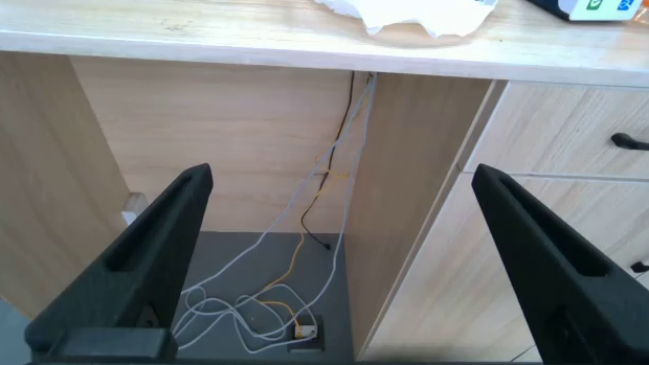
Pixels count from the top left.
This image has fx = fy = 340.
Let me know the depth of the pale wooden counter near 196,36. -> 0.335 meters
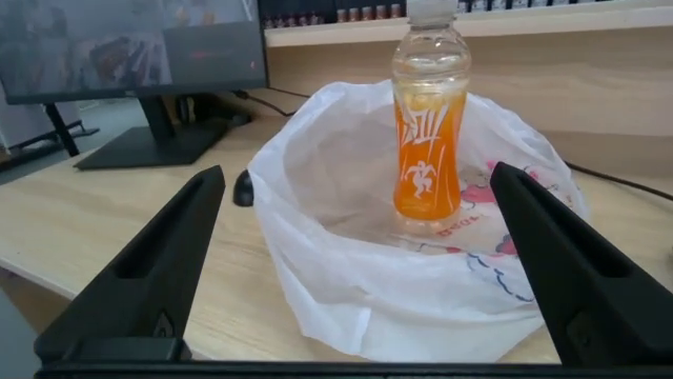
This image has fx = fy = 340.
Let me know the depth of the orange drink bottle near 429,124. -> 0.297 meters
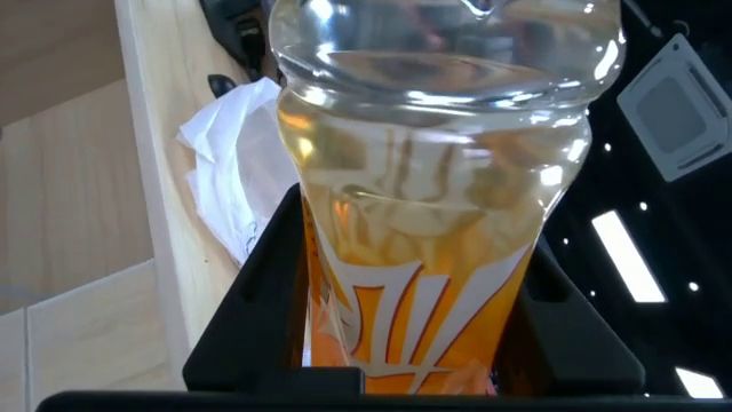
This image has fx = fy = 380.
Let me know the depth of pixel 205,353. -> 0.067 meters
